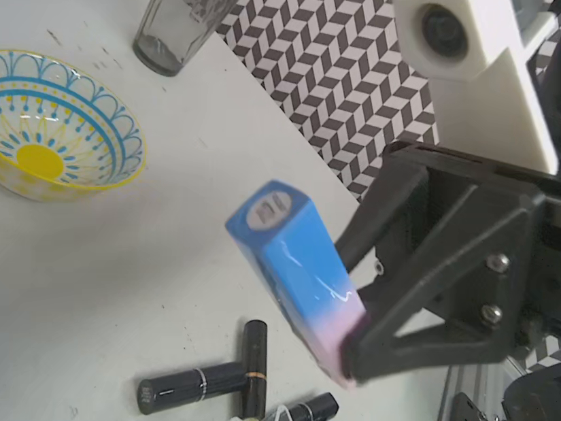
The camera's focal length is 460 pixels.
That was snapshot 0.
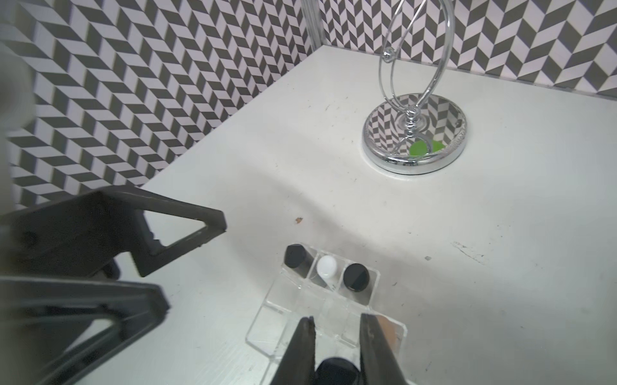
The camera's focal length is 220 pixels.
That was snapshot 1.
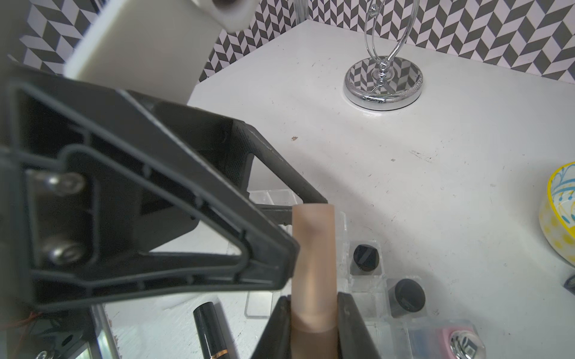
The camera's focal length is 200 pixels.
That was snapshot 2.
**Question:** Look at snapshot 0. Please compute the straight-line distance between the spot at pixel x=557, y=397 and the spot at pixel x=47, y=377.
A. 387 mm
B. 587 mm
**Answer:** A

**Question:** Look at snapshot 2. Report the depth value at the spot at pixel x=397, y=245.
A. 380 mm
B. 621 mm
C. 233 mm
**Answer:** C

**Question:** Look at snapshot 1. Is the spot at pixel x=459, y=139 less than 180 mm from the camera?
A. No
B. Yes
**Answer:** A

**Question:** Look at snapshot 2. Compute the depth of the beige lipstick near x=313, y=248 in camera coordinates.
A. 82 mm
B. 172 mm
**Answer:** A

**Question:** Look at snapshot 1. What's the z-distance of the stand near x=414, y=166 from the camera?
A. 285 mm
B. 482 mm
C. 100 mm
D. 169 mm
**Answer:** A

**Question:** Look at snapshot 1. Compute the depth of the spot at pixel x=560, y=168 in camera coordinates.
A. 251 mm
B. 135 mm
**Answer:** A

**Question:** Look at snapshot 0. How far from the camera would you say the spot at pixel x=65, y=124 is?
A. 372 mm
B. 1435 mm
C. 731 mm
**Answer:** A

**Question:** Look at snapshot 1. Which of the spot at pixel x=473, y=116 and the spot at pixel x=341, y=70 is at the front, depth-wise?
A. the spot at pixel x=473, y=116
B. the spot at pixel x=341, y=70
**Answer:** A

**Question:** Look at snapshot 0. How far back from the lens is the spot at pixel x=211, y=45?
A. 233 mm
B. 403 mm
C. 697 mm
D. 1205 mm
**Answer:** C

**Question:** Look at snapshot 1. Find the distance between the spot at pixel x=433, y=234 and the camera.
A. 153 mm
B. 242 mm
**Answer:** B

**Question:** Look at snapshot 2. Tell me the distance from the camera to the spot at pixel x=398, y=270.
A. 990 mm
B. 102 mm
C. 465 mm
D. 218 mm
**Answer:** D

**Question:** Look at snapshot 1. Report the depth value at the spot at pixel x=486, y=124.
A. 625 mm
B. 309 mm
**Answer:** B

